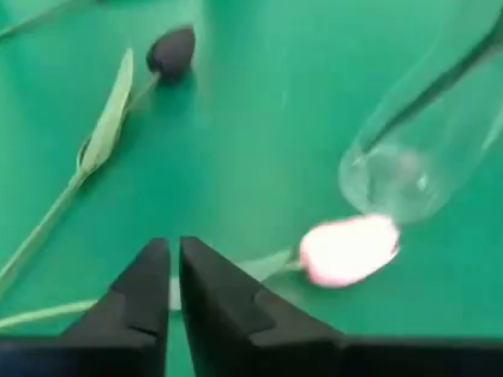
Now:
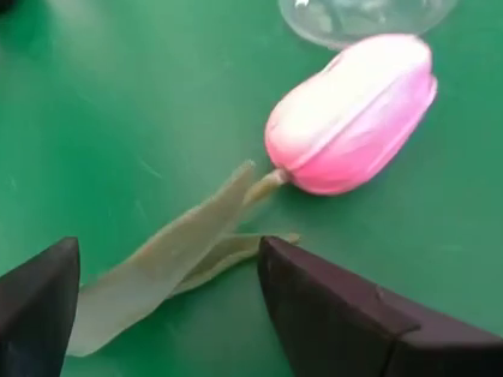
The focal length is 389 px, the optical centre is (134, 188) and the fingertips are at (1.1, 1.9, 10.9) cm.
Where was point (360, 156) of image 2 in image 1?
[346, 271]
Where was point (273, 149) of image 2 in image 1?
[304, 249]
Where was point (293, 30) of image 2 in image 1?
[339, 188]
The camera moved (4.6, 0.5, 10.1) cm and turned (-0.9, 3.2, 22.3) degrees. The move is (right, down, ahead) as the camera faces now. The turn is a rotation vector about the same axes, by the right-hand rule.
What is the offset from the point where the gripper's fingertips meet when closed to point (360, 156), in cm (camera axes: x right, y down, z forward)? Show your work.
Match in image 1: (346, 271)
Lens distortion: small, but the shift is too small to rely on once the turn is undone
Estimated depth ≈ 10.4 cm
Right of the camera = (x - centre x) × depth / focal length = (360 - 134) × 10.4 / 389 = 6.0 cm
Down from the camera = (y - centre y) × depth / focal length = (156 - 188) × 10.4 / 389 = -0.9 cm
From the fingertips = (right, down, depth) - fingertips = (6.0, -0.9, 10.4) - (1.1, 1.9, 10.9) = (4.9, -2.8, -0.5) cm
Between the fingers? no
